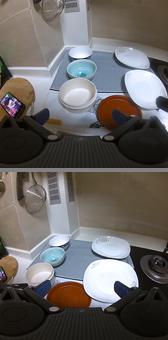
<question>Order the big white plate at pixel [111, 279] and point [131, 251] by distance to the camera: which is closest?</question>
<answer>big white plate at pixel [111, 279]</answer>
<question>Order point [90, 184] and the orange plate at pixel [69, 295] by distance to the camera: which is closest?</question>
<answer>orange plate at pixel [69, 295]</answer>
<question>Order point [49, 259] and the black gas stove at pixel [157, 269] by distance to the camera: which is closest?</question>
<answer>black gas stove at pixel [157, 269]</answer>
